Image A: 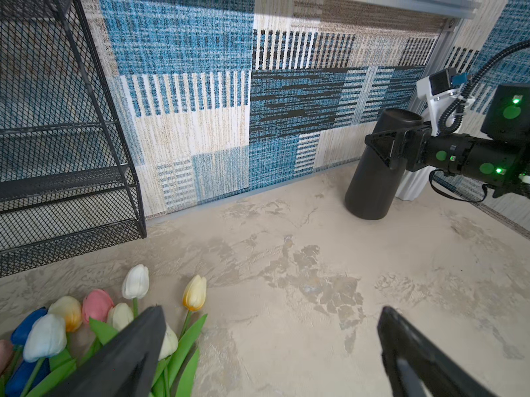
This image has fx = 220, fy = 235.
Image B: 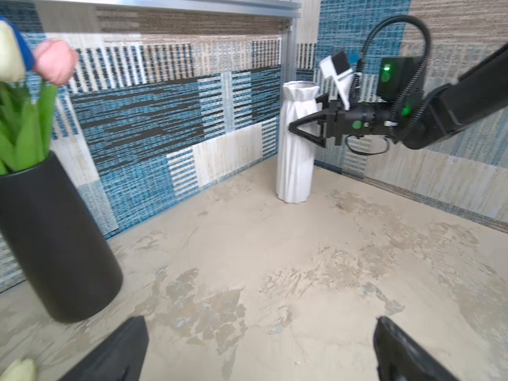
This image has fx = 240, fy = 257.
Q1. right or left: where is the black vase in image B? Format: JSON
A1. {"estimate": "left"}

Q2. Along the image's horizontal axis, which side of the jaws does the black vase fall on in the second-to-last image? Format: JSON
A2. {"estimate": "right"}

